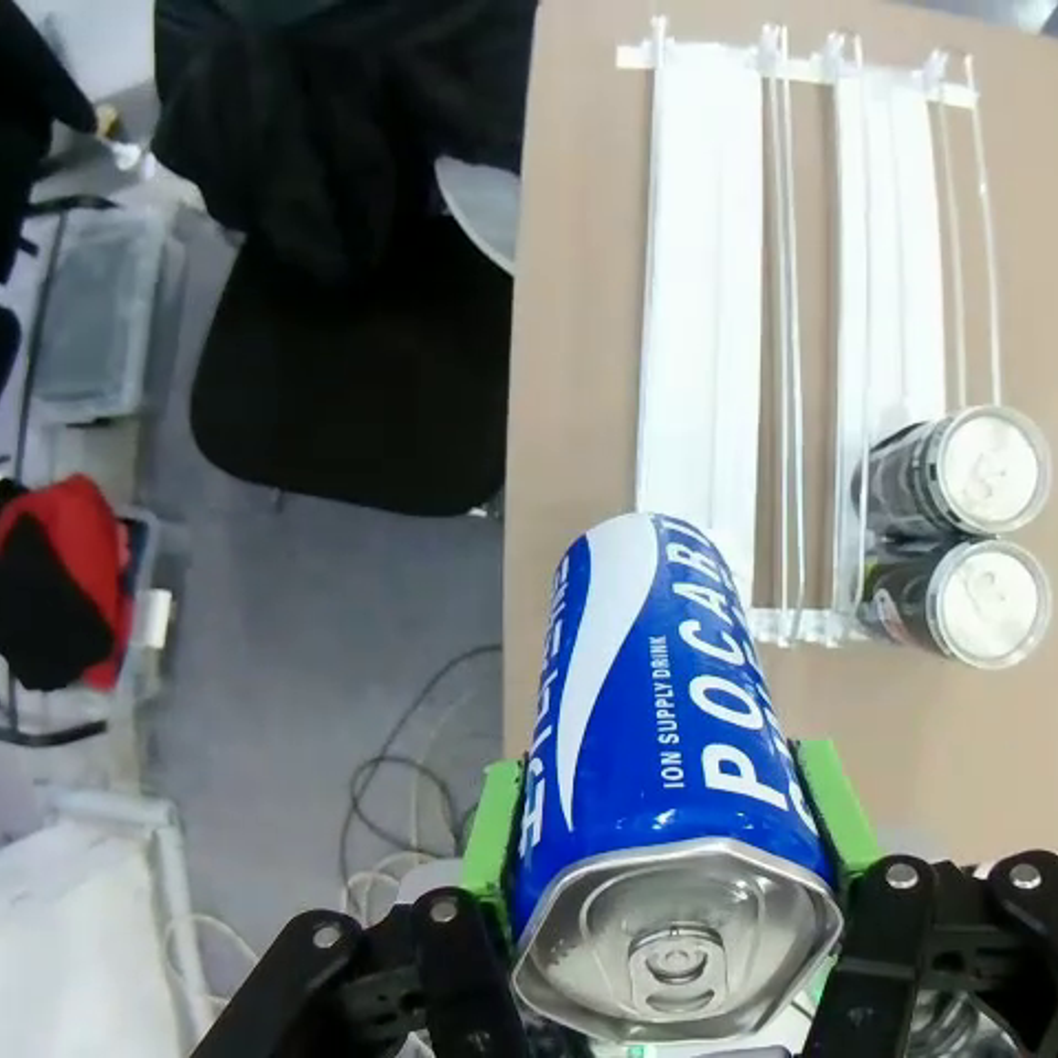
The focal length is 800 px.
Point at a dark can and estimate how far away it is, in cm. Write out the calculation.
Position in the image: (970, 605)
Endpoints: (954, 547), (954, 657)
Size in the image = 657 - 547 = 110 px
True size ~ 4.7 cm
Depth = focal length * true size / size in the image = 800 * 4.7 / 110 = 34.2 cm
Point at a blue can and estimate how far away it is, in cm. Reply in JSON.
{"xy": [677, 913], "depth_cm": 11.0}
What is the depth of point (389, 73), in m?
0.697
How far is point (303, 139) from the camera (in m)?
0.732
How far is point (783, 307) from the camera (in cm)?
45.9
